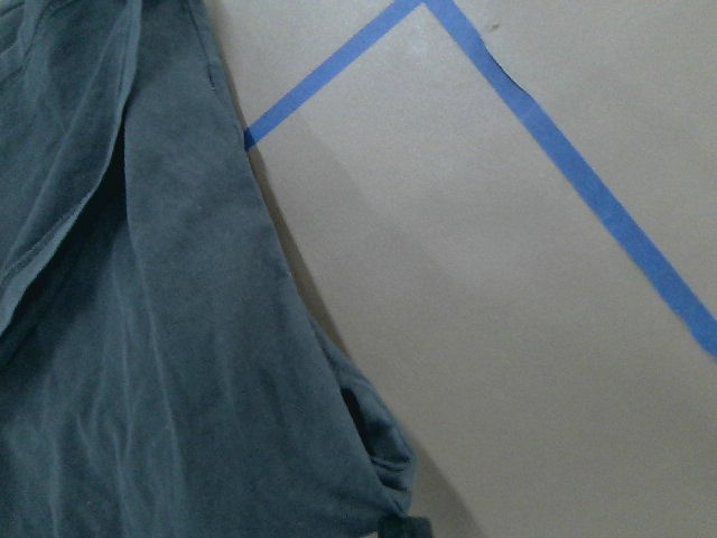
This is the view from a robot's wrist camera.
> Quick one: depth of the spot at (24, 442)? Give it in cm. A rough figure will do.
27cm
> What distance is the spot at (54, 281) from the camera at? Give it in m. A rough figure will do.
0.27m
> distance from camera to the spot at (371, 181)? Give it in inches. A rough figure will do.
9in
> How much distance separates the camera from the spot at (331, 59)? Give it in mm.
249mm
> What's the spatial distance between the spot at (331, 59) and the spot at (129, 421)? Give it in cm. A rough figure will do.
20cm
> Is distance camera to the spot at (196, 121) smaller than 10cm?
no
